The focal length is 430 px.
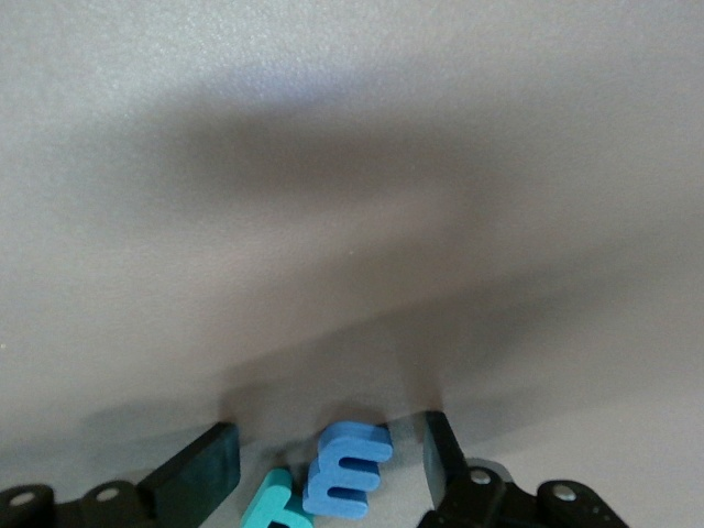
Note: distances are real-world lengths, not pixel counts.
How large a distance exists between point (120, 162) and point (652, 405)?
7.68 inches

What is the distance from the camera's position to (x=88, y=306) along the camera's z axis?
0.122 meters

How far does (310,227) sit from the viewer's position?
0.394 ft

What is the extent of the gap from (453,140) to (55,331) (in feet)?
0.414

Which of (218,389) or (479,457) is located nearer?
(218,389)

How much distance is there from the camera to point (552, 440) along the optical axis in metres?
0.159

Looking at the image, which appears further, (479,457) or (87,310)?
(479,457)

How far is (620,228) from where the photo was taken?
0.428ft

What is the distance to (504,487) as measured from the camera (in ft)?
0.365

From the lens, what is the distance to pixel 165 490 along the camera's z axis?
0.106m

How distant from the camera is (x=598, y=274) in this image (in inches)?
5.33

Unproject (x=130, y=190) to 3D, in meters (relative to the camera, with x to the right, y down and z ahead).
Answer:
(-0.059, -0.021, 0.112)

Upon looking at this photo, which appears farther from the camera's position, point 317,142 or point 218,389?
point 218,389

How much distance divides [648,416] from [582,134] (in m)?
0.112

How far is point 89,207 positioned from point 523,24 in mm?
122

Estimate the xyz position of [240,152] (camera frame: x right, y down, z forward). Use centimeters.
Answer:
(-3.0, -3.0, 11.1)

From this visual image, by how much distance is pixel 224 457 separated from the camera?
0.453ft

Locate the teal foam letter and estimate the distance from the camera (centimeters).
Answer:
(270,503), 14.5 centimeters
